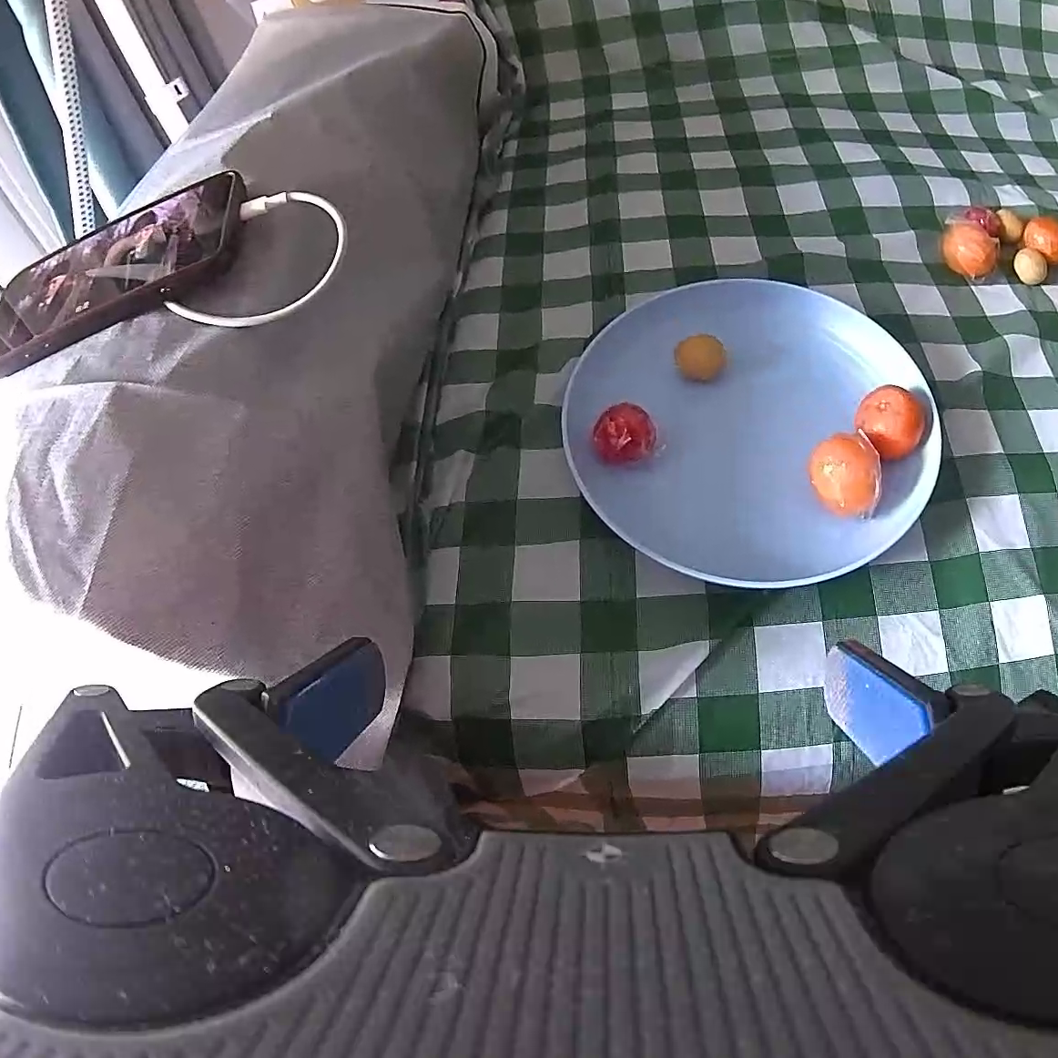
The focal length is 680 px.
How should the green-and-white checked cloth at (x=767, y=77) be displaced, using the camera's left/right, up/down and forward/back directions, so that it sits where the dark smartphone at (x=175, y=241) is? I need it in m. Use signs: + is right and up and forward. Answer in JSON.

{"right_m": -0.341, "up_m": -0.272, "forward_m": -0.299}

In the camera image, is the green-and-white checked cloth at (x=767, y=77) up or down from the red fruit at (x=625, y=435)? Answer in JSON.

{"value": "up"}

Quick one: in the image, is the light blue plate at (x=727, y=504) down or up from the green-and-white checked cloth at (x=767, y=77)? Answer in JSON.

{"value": "down"}

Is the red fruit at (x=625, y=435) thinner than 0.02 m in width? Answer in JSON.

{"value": false}

